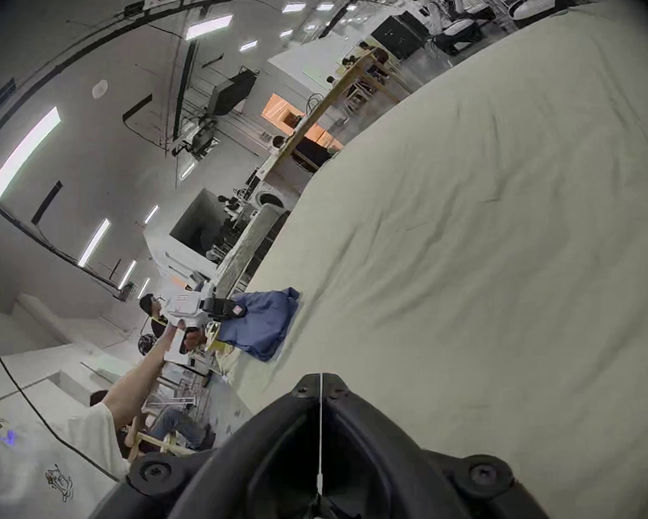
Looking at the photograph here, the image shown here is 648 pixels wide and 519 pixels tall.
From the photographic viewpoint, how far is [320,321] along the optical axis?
14.62 inches

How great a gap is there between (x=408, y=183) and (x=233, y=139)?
8566 mm

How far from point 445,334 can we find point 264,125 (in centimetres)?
886.9

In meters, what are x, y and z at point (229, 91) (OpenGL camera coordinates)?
(-2.642, 4.813, -5.338)

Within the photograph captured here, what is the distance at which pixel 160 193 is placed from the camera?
20.315 ft

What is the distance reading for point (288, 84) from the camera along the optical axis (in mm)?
5785

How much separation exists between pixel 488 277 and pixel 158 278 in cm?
927.7

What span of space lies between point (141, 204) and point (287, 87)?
5.736 metres

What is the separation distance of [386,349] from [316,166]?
3125 mm

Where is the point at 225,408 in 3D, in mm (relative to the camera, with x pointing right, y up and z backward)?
(-913, -1360, -1767)

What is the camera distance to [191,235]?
708.0 centimetres

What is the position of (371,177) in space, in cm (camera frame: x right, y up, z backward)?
(12.0, 20.8, -57.5)

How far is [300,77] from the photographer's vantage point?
5.679m

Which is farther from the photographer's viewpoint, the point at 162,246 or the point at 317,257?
the point at 162,246

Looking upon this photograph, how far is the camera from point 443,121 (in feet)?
1.389

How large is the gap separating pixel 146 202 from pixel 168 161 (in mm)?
1498

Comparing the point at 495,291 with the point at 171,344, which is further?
the point at 171,344

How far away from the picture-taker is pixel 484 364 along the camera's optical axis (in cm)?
13.9

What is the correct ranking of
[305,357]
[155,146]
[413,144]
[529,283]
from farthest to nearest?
1. [155,146]
2. [413,144]
3. [305,357]
4. [529,283]

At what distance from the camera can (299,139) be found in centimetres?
208.0

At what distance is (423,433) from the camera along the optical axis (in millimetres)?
141

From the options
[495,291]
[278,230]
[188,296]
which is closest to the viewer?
[495,291]
